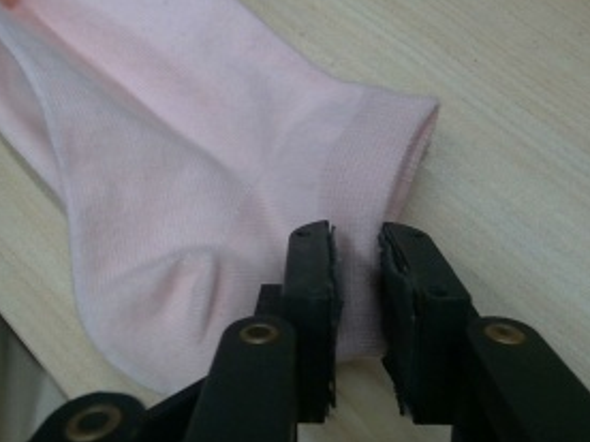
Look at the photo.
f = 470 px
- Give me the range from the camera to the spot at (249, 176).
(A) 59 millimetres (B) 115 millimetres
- (B)
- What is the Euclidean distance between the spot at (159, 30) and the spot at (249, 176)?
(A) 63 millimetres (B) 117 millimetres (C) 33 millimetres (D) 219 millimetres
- (A)
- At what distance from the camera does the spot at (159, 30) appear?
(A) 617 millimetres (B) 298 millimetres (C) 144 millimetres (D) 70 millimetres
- (C)
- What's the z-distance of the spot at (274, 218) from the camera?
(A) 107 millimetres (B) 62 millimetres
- (A)
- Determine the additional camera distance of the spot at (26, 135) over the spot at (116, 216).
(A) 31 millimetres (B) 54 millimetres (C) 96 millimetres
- (A)
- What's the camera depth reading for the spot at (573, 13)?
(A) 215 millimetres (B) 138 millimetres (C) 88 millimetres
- (B)
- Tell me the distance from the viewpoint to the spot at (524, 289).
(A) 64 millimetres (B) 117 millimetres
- (B)
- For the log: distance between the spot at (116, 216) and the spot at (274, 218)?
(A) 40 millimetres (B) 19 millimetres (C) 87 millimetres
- (A)
